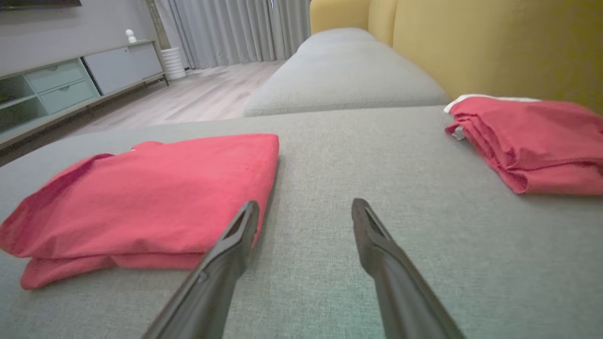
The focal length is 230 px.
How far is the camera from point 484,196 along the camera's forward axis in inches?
7.75

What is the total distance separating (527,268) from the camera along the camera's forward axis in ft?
0.48

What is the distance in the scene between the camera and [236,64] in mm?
3481

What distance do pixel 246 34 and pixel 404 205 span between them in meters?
3.84

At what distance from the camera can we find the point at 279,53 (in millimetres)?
3319

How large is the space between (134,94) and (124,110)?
67.2 cm

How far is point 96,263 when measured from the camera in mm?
170

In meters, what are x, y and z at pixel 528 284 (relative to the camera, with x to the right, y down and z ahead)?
(0.143, 0.061, 0.139)

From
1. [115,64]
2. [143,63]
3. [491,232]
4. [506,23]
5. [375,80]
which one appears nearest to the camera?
[491,232]

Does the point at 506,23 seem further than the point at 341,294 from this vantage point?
Yes

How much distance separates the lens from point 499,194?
19.7cm

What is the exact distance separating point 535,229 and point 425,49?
831 millimetres

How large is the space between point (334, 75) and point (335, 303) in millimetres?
650

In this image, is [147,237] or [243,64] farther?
[243,64]

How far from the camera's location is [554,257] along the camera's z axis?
15.0 cm

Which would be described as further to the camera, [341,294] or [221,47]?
[221,47]

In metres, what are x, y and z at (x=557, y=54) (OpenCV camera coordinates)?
(0.473, -0.248, 0.398)

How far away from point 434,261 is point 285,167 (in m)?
0.16

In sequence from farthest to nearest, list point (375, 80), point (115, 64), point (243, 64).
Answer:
point (243, 64)
point (115, 64)
point (375, 80)

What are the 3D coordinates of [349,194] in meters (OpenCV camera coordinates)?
(0.043, 0.006, 0.213)

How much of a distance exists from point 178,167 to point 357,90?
19.59 inches

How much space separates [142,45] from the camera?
2.32 m

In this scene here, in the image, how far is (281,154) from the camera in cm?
28.0
